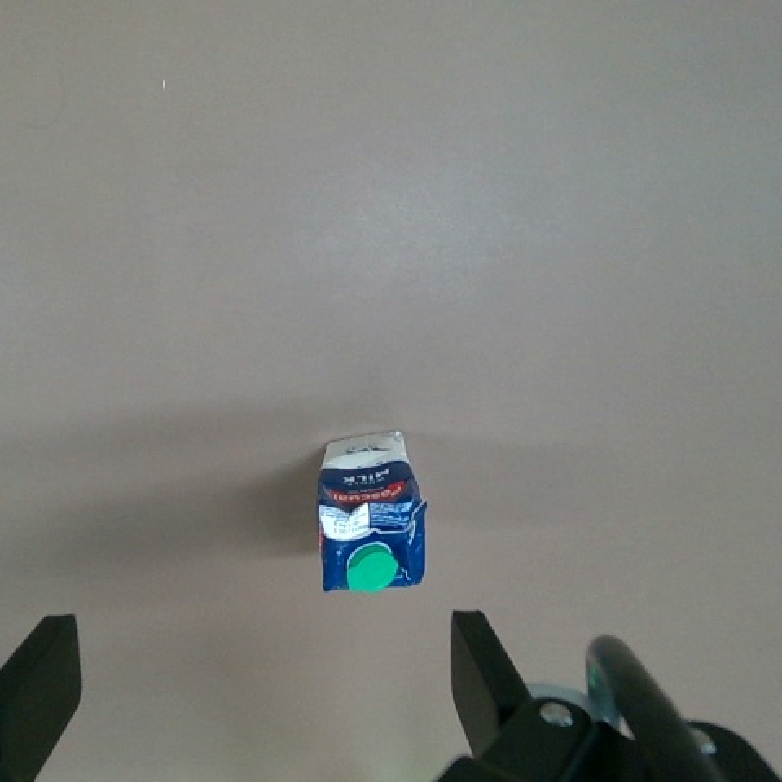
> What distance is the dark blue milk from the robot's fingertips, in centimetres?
around 25.5 centimeters
